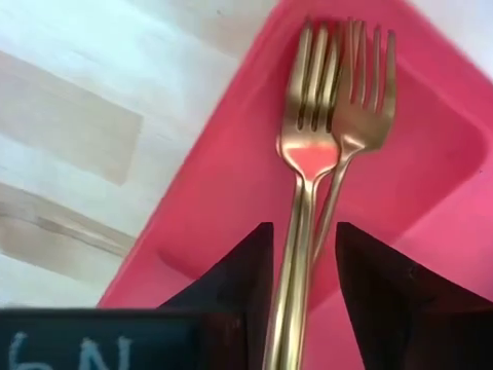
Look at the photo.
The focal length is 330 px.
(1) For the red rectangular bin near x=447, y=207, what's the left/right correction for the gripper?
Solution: 8cm right.
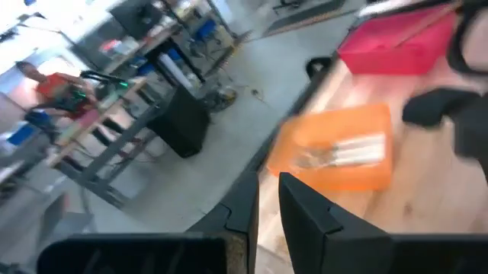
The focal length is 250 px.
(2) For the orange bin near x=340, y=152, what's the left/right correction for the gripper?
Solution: 15cm right.
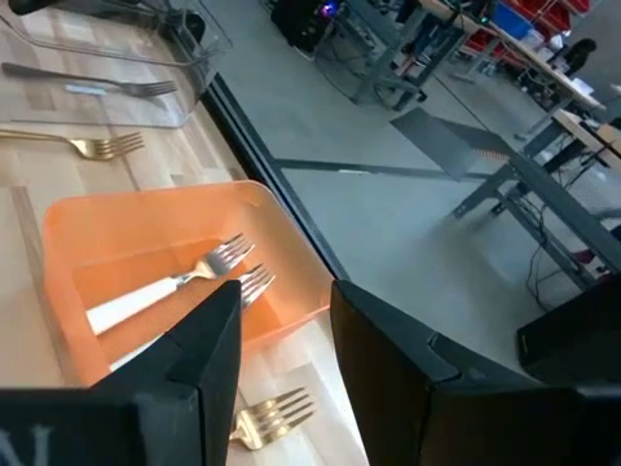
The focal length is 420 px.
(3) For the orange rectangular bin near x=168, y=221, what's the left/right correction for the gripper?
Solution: 8cm left.
